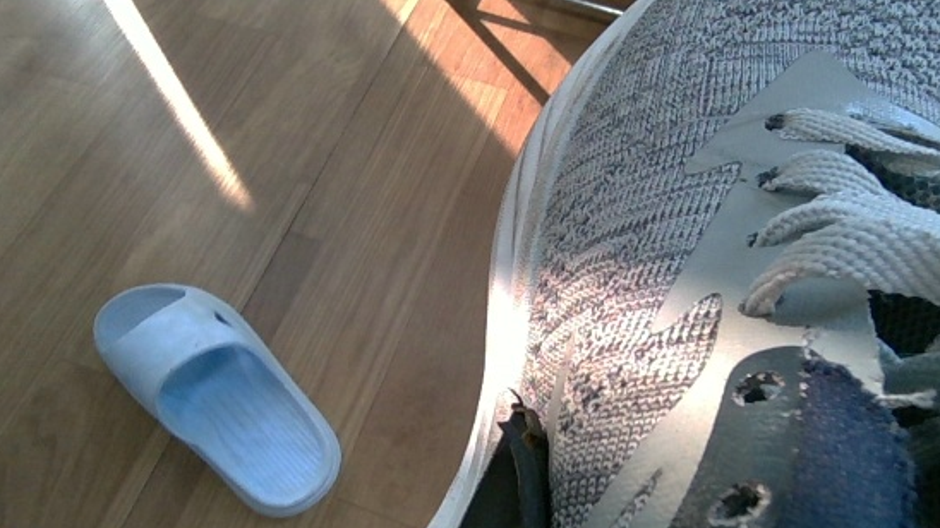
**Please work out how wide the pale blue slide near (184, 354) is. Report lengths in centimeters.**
9.3 centimeters

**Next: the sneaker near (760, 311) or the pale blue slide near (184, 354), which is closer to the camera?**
the sneaker

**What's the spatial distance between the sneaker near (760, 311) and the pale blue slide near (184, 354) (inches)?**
21.2 inches

